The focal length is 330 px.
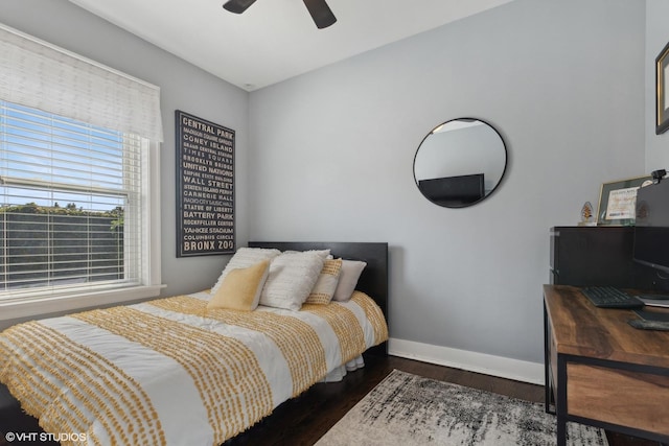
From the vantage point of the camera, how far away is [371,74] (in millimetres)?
2984

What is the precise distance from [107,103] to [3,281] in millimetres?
1380

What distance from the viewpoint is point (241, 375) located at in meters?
1.51

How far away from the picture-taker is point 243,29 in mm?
2648

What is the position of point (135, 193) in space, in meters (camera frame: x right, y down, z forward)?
(-1.67, -0.25, 2.79)

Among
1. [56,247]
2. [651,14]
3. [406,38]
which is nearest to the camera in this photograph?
[651,14]

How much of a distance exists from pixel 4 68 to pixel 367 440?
298 centimetres

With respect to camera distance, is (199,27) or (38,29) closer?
(38,29)

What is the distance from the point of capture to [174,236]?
3.01 m

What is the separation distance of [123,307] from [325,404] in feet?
5.14

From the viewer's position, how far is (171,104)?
9.85ft

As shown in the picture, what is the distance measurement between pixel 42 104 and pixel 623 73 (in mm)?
3691

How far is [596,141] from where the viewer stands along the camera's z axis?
6.92 feet

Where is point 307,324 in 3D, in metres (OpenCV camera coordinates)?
(-0.16, 0.62, 2.05)

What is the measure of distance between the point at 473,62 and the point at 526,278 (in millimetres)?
1642

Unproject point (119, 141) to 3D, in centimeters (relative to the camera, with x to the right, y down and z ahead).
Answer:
(-173, -66, 268)

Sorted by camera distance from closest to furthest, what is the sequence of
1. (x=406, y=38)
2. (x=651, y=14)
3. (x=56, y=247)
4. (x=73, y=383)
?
1. (x=73, y=383)
2. (x=651, y=14)
3. (x=56, y=247)
4. (x=406, y=38)

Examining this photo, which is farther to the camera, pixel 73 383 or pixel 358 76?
pixel 358 76

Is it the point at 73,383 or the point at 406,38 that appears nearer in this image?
the point at 73,383

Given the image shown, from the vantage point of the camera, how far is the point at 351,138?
3.08 meters

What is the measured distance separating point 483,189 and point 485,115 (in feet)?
1.82

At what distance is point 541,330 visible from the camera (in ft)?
7.36

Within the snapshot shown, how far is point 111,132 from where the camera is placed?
263cm
